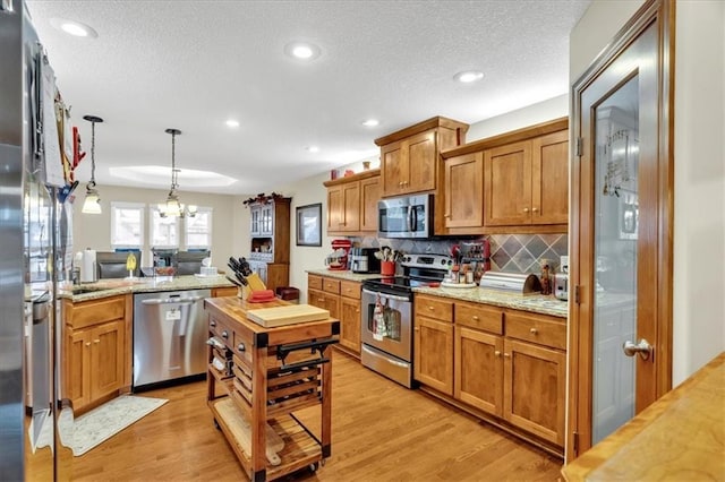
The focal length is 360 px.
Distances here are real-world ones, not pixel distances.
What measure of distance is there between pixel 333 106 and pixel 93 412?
9.84 feet

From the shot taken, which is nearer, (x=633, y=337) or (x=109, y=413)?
(x=633, y=337)

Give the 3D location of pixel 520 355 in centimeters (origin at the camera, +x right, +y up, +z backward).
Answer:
(102, -74, -230)

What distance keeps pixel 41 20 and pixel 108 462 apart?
2416mm

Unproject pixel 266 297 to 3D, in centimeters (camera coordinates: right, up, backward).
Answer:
(-62, -36, -231)

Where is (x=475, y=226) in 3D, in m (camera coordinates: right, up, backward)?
(0.95, 0.12, -3.03)

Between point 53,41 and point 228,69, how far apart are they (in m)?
0.92

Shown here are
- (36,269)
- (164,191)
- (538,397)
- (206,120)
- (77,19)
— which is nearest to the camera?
(36,269)

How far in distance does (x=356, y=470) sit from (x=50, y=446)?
59.0 inches

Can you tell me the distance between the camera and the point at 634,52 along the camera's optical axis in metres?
1.31

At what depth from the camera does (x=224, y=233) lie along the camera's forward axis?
8703 mm

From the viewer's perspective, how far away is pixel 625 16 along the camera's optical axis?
1.43 metres

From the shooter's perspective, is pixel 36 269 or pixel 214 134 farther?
pixel 214 134

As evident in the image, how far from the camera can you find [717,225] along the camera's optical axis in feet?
3.31

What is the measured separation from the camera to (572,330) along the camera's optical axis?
184cm

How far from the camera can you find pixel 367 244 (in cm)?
491

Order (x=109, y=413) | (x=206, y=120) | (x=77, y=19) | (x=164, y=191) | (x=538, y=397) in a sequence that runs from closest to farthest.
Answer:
(x=77, y=19) → (x=538, y=397) → (x=109, y=413) → (x=206, y=120) → (x=164, y=191)

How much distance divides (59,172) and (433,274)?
3209mm

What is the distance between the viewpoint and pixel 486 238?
3.30 metres

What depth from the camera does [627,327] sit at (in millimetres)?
1435

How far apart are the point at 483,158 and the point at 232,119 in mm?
2288

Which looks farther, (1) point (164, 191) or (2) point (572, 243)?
(1) point (164, 191)

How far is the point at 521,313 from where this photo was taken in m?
2.30
